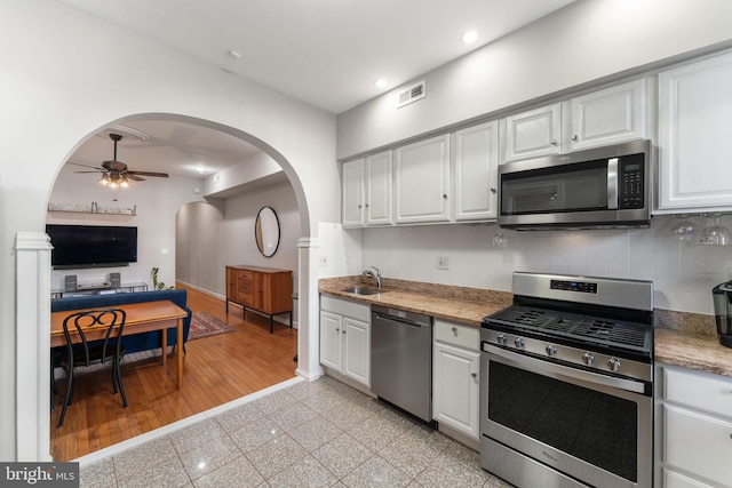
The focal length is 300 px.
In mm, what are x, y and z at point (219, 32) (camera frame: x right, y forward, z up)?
(-1003, 2059, 1444)

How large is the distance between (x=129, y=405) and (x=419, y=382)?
244 cm

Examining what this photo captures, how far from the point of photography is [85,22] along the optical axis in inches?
73.2

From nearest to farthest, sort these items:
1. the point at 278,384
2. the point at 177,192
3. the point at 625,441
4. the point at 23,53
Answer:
the point at 625,441
the point at 23,53
the point at 278,384
the point at 177,192

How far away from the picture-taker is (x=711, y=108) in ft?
4.70

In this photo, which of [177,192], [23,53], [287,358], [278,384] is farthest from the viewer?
[177,192]

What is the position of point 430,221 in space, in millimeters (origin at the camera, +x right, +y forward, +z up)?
(539, 2518, 191)

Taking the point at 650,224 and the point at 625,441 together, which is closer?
the point at 625,441

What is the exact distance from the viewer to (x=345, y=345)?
282 cm

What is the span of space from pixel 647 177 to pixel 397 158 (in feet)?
5.78

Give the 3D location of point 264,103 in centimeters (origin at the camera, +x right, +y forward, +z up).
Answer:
(-91, 272, 127)

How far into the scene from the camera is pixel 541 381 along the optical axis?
161cm

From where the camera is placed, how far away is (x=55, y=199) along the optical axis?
5352 mm

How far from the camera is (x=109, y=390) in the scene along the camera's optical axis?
2.81 m

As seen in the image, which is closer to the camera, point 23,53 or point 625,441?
point 625,441

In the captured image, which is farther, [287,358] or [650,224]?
[287,358]

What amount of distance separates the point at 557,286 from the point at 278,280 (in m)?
3.80

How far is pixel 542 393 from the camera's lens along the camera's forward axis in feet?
5.28

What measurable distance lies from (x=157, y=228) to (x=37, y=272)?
5.31m

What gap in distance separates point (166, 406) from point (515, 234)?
319 centimetres

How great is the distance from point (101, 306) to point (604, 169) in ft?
14.4

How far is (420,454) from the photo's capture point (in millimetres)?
1984

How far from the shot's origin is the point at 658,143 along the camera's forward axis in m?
1.56
